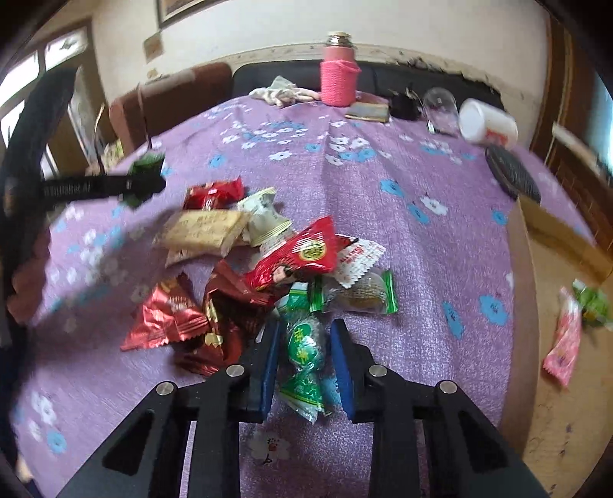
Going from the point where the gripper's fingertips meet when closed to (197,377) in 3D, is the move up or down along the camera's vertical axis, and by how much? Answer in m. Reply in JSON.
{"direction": "down", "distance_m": 0.028}

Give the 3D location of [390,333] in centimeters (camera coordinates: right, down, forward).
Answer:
(5.0, 4.0, 12.5)

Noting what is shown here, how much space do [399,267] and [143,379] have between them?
0.180 m

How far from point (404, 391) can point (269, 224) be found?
0.141 m

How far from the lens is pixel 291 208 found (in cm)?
19.9

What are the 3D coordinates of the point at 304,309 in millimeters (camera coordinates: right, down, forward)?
(1, 24, 121)

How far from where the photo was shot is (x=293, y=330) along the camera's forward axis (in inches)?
4.42

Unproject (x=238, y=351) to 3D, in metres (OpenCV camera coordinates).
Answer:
(-0.033, 0.045, 0.112)

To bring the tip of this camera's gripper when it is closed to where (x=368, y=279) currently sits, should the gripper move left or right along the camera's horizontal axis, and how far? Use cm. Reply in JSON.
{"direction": "right", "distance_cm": 3.5}

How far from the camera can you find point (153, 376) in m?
0.111

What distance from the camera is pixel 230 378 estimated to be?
72 millimetres

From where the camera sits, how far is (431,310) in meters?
0.117

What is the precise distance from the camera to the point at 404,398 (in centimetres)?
6.1

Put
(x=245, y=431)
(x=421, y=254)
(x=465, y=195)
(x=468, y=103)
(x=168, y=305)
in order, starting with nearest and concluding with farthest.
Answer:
(x=245, y=431)
(x=168, y=305)
(x=421, y=254)
(x=465, y=195)
(x=468, y=103)

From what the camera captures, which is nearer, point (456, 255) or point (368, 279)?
point (368, 279)

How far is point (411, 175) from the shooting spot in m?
0.225

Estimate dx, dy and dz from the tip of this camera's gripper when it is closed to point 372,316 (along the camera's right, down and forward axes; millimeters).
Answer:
(40, -6, 3)

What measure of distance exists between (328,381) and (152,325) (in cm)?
10.0

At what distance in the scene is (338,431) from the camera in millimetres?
93

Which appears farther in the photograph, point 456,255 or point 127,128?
point 127,128

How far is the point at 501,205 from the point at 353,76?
0.400 meters

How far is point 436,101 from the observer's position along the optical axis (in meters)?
0.336

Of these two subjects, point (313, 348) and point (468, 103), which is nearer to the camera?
point (313, 348)

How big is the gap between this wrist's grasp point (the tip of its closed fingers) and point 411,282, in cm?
7.0

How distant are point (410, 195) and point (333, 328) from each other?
15.3cm

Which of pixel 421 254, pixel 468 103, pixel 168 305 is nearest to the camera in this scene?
pixel 168 305

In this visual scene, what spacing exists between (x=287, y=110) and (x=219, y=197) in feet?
1.093
